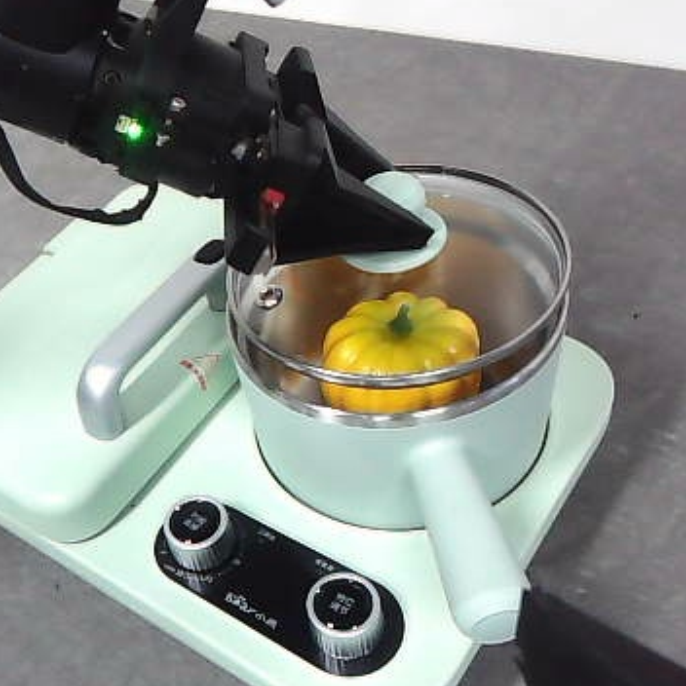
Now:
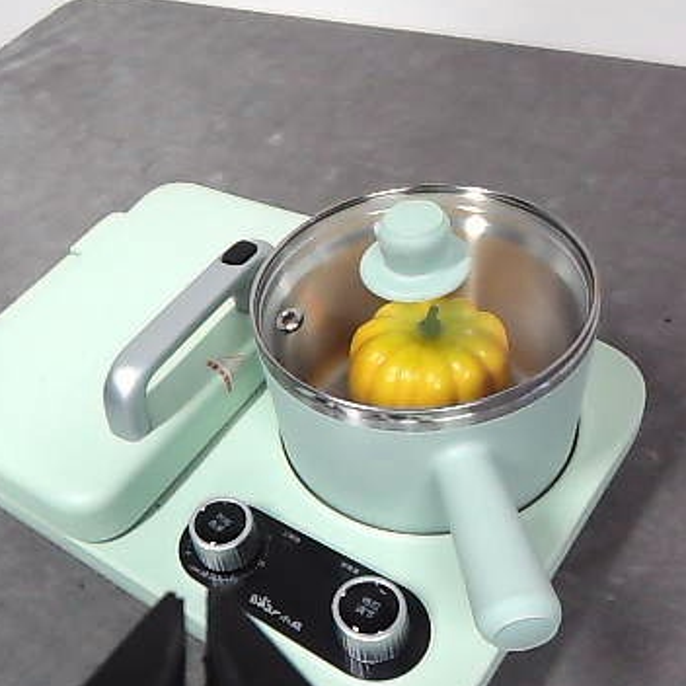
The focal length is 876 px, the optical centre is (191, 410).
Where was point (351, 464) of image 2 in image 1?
[325, 462]
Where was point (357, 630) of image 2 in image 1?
[332, 626]
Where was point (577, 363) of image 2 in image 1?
[547, 359]
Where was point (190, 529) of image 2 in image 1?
[164, 528]
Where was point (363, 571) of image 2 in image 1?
[337, 568]
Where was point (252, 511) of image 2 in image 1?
[226, 510]
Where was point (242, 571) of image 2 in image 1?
[218, 570]
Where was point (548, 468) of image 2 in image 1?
[519, 463]
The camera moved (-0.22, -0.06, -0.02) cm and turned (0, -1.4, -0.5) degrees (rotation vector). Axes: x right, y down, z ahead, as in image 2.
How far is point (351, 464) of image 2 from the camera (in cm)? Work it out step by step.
Same point in image 1: (325, 462)
Lens distortion: small
Without the rotation = (325, 462) rotated by (0, 1.4, 0.5) degrees = (347, 463)
Disparity in x = 347 − 351 = -4 px, too small to triangulate
Depth by eye ≈ 41.0 cm
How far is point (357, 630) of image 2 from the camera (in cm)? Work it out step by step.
Same point in image 1: (332, 626)
Lens distortion: small
Without the rotation = (332, 626) rotated by (0, 1.4, 0.5) degrees = (352, 628)
Disparity in x = 352 − 357 = -5 px, too small to triangulate
Depth by eye ≈ 38.7 cm
